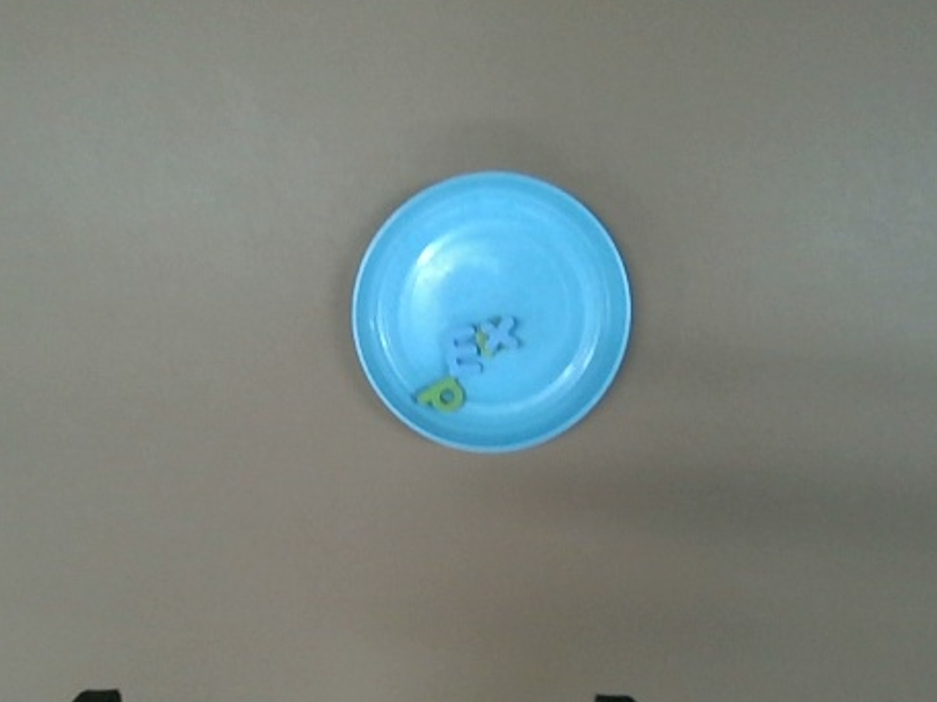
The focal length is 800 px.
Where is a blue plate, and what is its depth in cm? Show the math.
Pixel: (490, 319)
Endpoints: (492, 173), (492, 450)
Apparent size = 450 - 173 = 277 px
Actual size ≈ 20.1 cm
Distance from the camera = focal length × actual size / apparent size = 800 × 20.1 / 277 = 58.1 cm
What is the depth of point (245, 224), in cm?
59.8
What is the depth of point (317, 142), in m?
0.582
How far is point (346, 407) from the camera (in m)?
0.623
